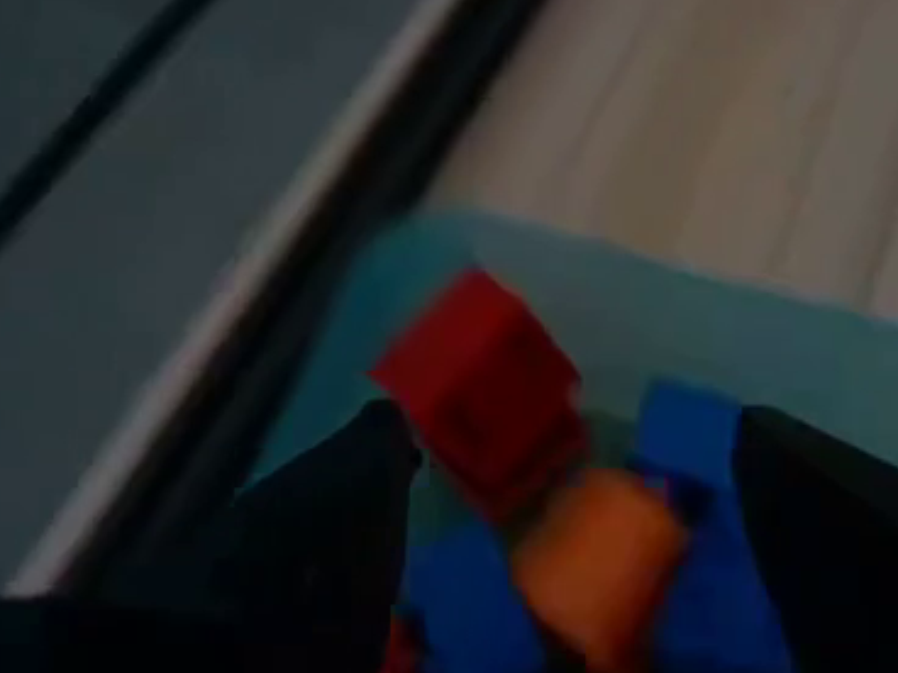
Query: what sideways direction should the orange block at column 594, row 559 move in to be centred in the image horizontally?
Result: left
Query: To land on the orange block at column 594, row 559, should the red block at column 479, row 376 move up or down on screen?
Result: down
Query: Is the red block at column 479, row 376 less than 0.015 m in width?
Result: No.
